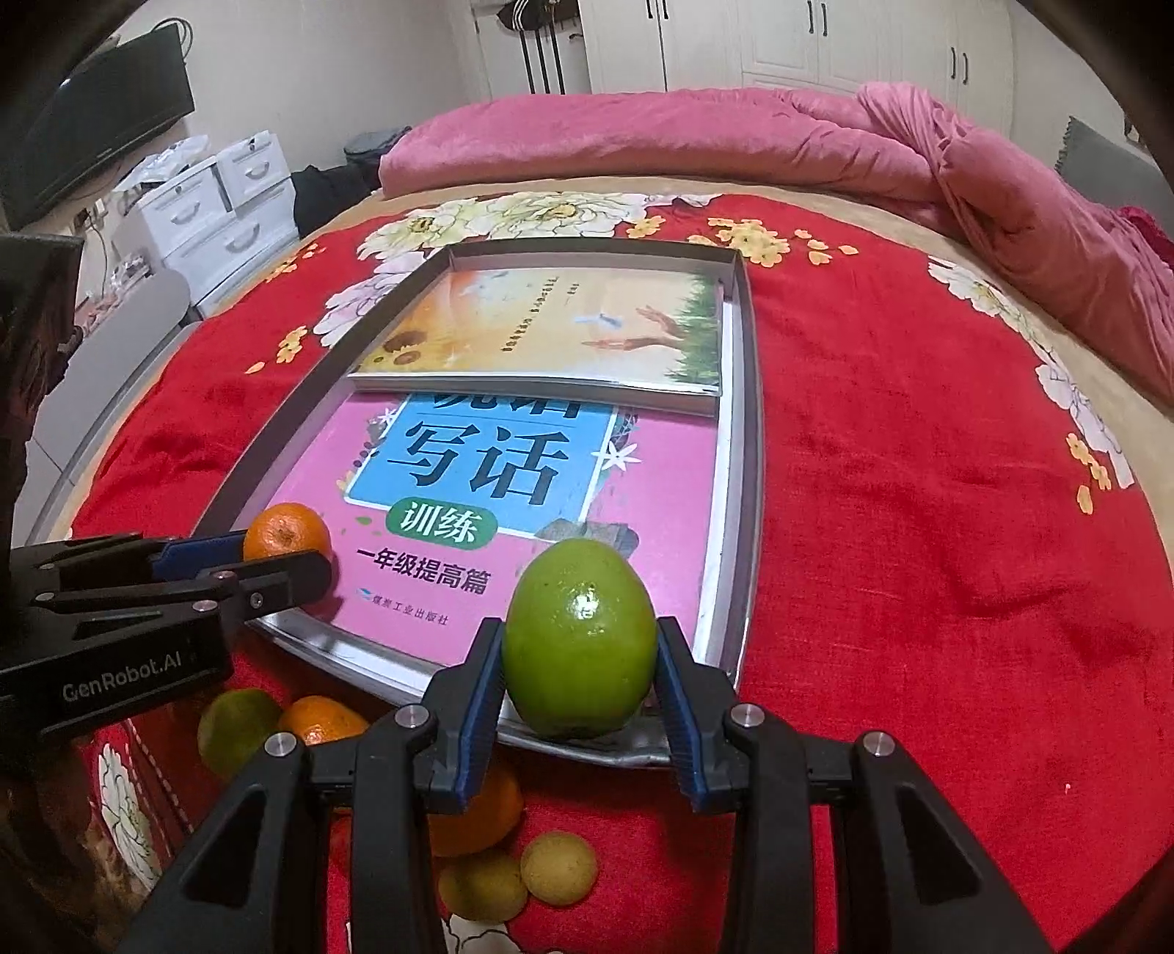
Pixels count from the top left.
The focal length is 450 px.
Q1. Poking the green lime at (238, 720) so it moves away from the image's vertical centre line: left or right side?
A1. right

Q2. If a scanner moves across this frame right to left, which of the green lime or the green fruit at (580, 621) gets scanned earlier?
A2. the green fruit

